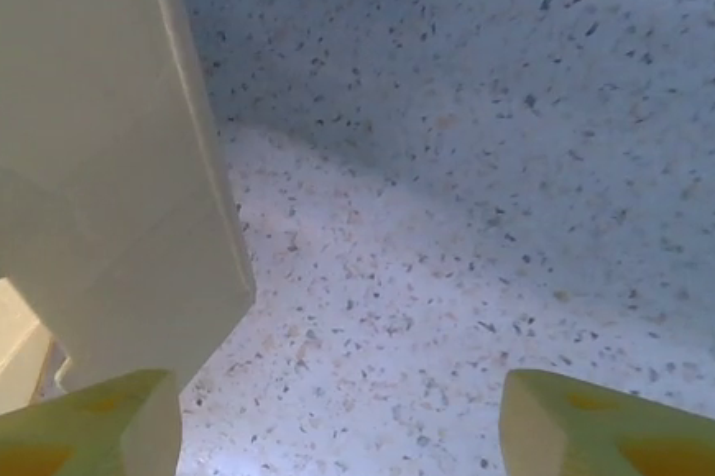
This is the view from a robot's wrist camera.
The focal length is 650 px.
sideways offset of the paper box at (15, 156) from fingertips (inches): 1.6 left
